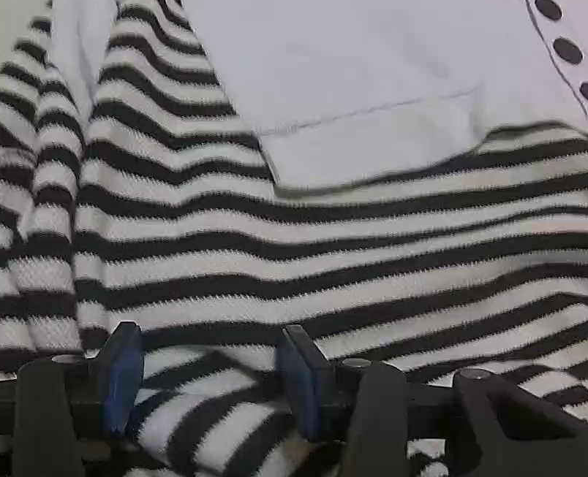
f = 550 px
How far off is point (x=506, y=47) from whoever took this picture?
It's roughly 10.4 inches from the lens.
quick check: point (x=542, y=176) or point (x=46, y=126) closer to cam?
It's point (x=46, y=126).
how far apart point (x=46, y=126) and point (x=551, y=171)
Looks like 7.8 inches.
What is the distance between the camera and point (x=420, y=185)?
The depth is 8.1 inches.
Is point (x=551, y=171) in front of point (x=33, y=329), as seen from the camera?
No
Need depth of point (x=149, y=166) from the camera.
Its depth is about 7.2 inches.
Please determine how far apart point (x=33, y=329) and point (x=542, y=176) are.
Approximately 7.8 inches.
Please compute the straight-line distance between point (x=420, y=185) and point (x=506, y=47).
About 4.7 inches.
